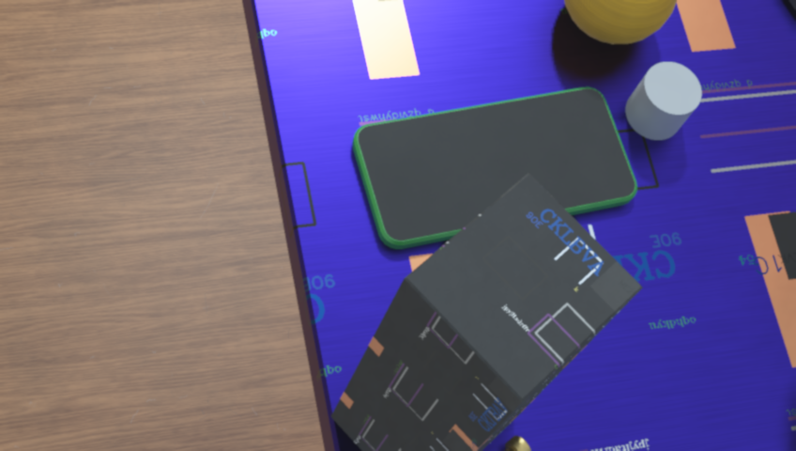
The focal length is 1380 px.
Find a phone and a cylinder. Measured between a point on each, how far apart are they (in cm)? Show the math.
Phone: at (485, 158), depth ≈ 73.9 cm
Cylinder: at (663, 101), depth ≈ 74.9 cm
Difference across the image ≈ 10.2 cm
Depth difference = 74.9 - 73.9 = 1.0 cm
Straight-line distance = √(difference across the image² + depth difference²) = √(10.2² + 1.0²) = 10.2 cm
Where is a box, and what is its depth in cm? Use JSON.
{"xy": [482, 328], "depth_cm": 50.5}
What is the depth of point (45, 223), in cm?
151.4
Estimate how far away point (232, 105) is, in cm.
161.5
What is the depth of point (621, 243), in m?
0.743
